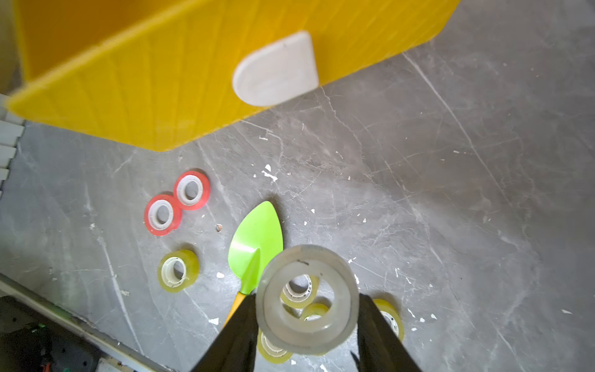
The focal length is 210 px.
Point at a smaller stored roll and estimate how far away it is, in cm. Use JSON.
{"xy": [160, 228], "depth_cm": 29.7}
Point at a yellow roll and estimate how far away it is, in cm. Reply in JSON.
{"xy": [172, 283], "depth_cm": 27.4}
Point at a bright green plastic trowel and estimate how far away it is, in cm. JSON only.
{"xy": [257, 242], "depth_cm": 27.4}
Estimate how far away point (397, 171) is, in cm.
26.0
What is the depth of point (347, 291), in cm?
9.4
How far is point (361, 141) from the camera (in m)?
0.27
